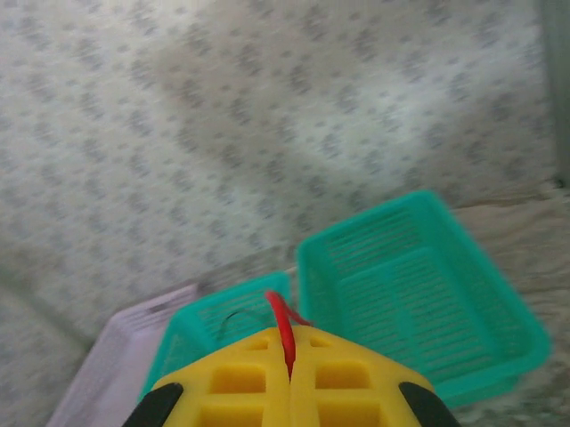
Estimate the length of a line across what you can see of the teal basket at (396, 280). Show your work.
True span ≈ 33.3 cm
Edges: (343, 222), (486, 397)
Apparent span = √((486 − 343)² + (397 − 222)²) = 226 px
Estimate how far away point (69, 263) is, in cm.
81.5
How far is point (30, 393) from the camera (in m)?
0.806
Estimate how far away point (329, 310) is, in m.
0.583
